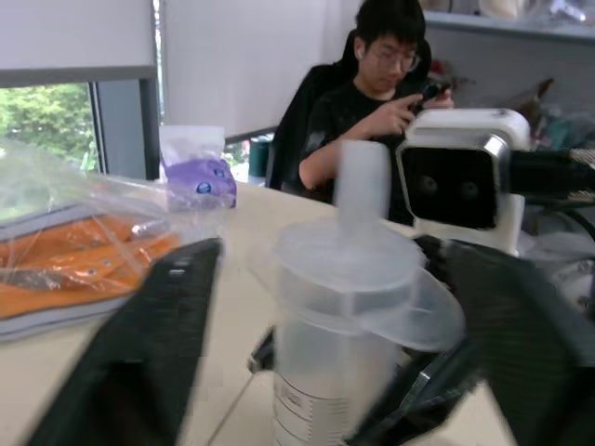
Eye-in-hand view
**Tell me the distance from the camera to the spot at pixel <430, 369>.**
Somewhere near 11.1 cm.

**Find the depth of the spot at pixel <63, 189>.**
Roughly 37.2 cm from the viewpoint.

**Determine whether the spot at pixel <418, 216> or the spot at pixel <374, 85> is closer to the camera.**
The spot at pixel <418, 216> is nearer.

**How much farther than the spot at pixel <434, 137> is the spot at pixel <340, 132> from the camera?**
Close to 89.1 cm.

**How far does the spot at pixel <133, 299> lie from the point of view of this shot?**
Somewhere near 6.9 cm.

